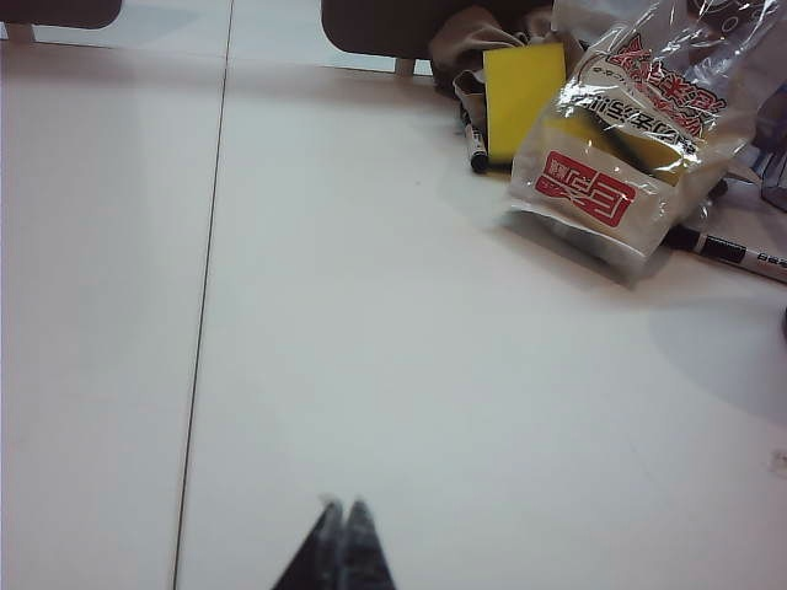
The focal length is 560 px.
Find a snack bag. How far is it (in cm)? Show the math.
Pixel: (627, 150)
Opposite edges: (585, 55), (728, 161)
Apparent span = √((728 − 585)² + (161 − 55)²) = 178 px
Actual span ≈ 12.6 cm
Distance = focal length × actual span ÷ apparent span = 560 × 12.6 ÷ 178 = 39.6 cm
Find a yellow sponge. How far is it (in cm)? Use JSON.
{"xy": [525, 76], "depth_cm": 48.9}
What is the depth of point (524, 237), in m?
0.410
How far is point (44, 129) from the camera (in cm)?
43.1
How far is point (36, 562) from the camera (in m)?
0.187
